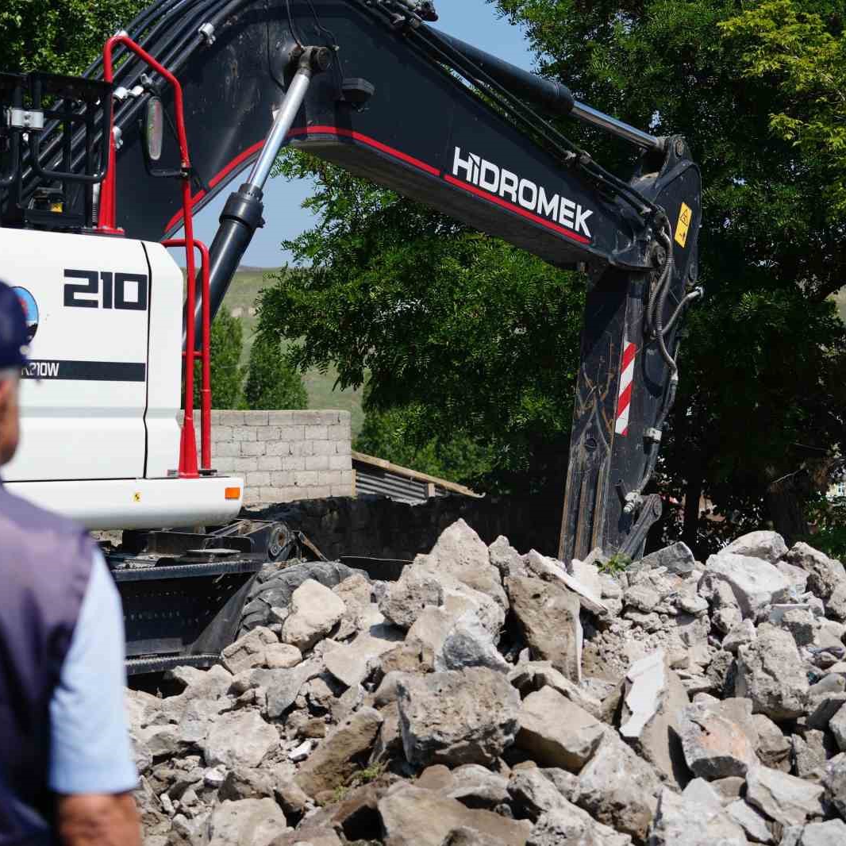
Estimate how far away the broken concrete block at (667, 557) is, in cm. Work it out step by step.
Opposite edges: (643, 556), (693, 570)
True span ≈ 30.3 cm
Span in pixels = √((693 - 643)² + (570 - 556)²) = 52 px
Focal length ≈ 1390 px
Distance = focal length × true span / span in pixels = 1390 × 30.3 / 52 = 809.9 cm
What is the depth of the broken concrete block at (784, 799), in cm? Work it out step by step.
Opposite edges: (745, 783), (823, 811)
True span ≈ 31.3 cm
Span in pixels = √((823 - 745)² + (811 - 783)²) = 83 px
Distance = focal length × true span / span in pixels = 1390 × 31.3 / 83 = 524.2 cm
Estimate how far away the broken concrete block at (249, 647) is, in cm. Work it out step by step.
Opposite edges: (227, 669), (273, 631)
True span ≈ 28.8 cm
Span in pixels = √((273 - 227)² + (669 - 631)²) = 60 px
Distance = focal length × true span / span in pixels = 1390 × 28.8 / 60 = 667.2 cm
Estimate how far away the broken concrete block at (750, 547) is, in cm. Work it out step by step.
Opposite edges: (721, 551), (788, 549)
True span ≈ 40.4 cm
Span in pixels = √((788 - 721)² + (551 - 549)²) = 67 px
Distance = focal length × true span / span in pixels = 1390 × 40.4 / 67 = 838.1 cm
